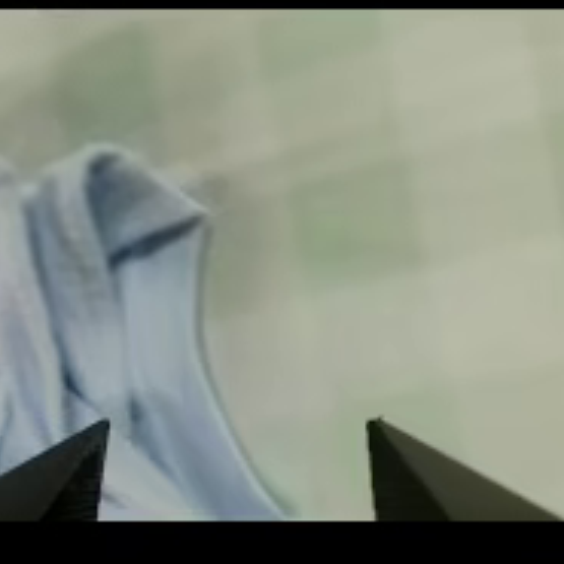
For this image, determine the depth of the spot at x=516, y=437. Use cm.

approximately 23.2 cm

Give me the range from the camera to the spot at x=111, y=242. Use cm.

approximately 27.3 cm

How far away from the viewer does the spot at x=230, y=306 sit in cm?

approximately 25.8 cm

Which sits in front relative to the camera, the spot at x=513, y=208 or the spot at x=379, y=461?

the spot at x=379, y=461

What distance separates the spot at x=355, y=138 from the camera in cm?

approximately 24.6 cm

